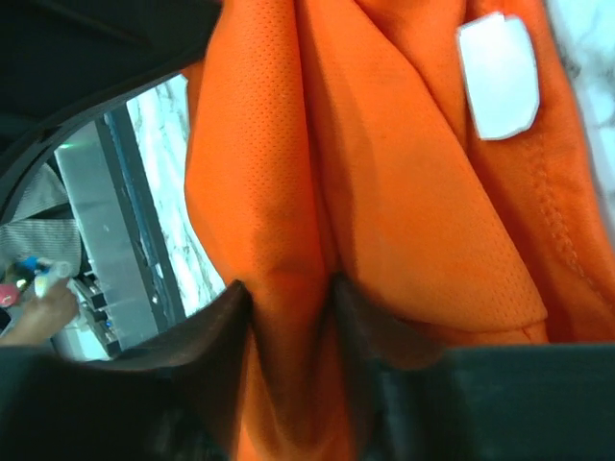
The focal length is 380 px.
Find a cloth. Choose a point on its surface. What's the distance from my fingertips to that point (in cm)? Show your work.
Where the fingertips would meet: pixel (294, 282), depth ~ 14.9 cm
Cloth: pixel (338, 157), depth ~ 12.2 cm
Ahead = object depth - fingertip depth = 12.2 - 14.9 = -2.7 cm
Right of the fingertips ~ 1.5 cm
Down from the fingertips ~ -4.4 cm
Distance = sqrt(ahead**2 + right**2 + down**2) = sqrt((-2.7)**2 + 1.5**2 + (-4.4)**2) = 5.4 cm
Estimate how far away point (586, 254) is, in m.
0.088
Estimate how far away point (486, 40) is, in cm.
9.0
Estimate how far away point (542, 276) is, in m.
0.098
